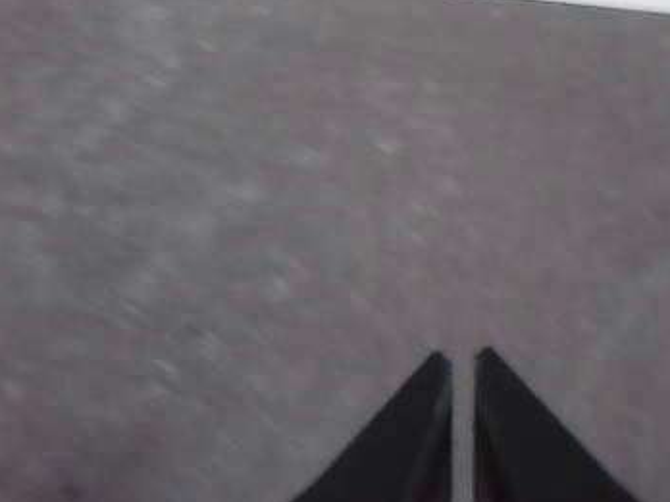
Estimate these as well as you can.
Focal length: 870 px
i need the depth for pixel (645, 191)
Report lengths in mm. No need to be exact.
459 millimetres.
Say the depth of pixel (665, 149). Report lengths in mm. No need to be exact.
499 millimetres.
Check whether the distance from the camera to pixel (43, 81) is below 700 millimetres. (Y/N)
Y.
Tell me by how much pixel (570, 233) is farther from the camera than pixel (178, 341). Report lengths in mm. No need to be exact.
65 millimetres.
